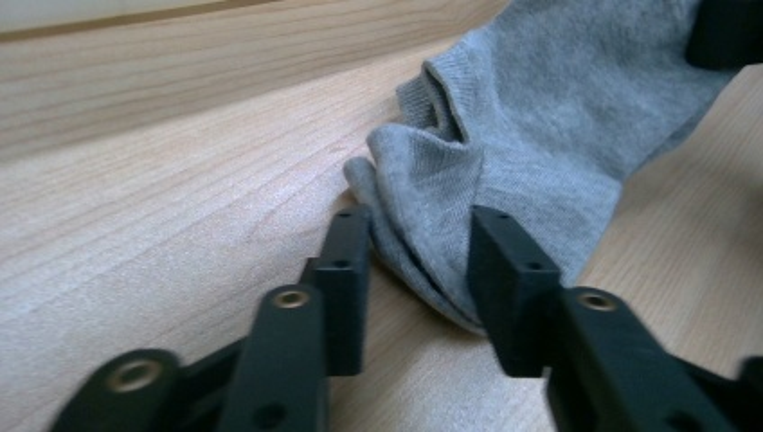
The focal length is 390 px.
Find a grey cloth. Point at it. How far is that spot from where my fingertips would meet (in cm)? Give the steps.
Where the fingertips would meet: at (415, 242), depth ≈ 11.4 cm
Grey cloth: at (565, 94), depth ≈ 12.9 cm
Ahead = object depth − fingertip depth = 12.9 − 11.4 = 1.5 cm
Right of the fingertips ≈ 5.1 cm
Down from the fingertips ≈ -4.8 cm
Distance = √(ahead² + right² + down²) = √(1.5² + 5.1² + (-4.8)²) = 7.2 cm
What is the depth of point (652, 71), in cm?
12.5
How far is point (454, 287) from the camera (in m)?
0.096
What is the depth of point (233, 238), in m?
0.105
